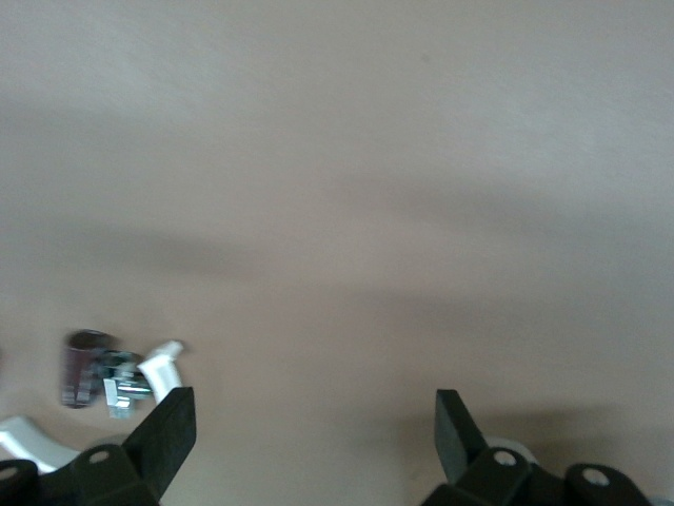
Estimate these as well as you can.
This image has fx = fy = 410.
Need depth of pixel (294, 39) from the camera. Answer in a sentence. The distance between the lens and pixel (294, 39) is 28.4 cm.
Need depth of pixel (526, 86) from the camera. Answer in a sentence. The distance between the lens and pixel (526, 86) is 29.8 cm.
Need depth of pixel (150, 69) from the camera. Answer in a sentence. The distance between the lens and pixel (150, 69) is 28.8 cm.
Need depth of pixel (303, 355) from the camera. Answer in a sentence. The distance between the lens and pixel (303, 355) is 36.3 cm.
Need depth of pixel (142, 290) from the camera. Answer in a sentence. The distance between the lens and pixel (142, 290) is 33.9 cm.
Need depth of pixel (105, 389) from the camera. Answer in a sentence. The distance between the lens and pixel (105, 389) is 35.3 cm.
